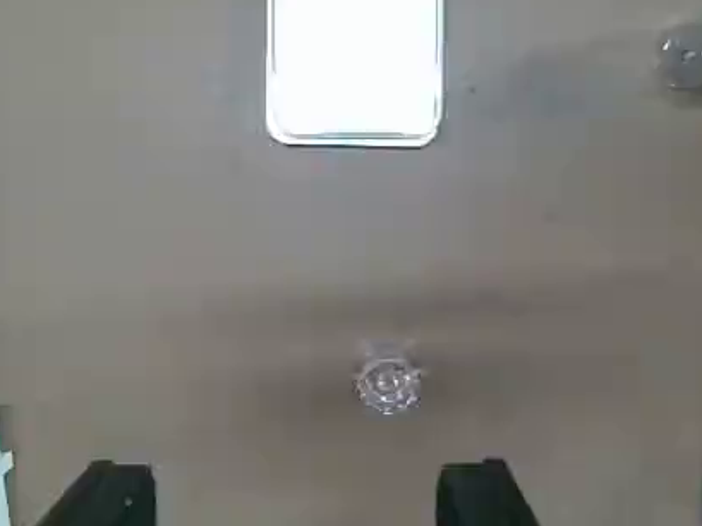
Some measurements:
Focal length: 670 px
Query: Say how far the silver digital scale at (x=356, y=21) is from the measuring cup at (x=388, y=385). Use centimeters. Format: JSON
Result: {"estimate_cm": 32.2}
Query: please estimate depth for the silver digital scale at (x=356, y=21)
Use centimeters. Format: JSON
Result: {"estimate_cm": 54.8}
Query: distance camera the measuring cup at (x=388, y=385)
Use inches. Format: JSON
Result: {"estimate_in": 24.2}
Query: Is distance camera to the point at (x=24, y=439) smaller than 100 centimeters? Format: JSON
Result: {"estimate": true}
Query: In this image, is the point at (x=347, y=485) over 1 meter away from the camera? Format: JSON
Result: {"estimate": false}
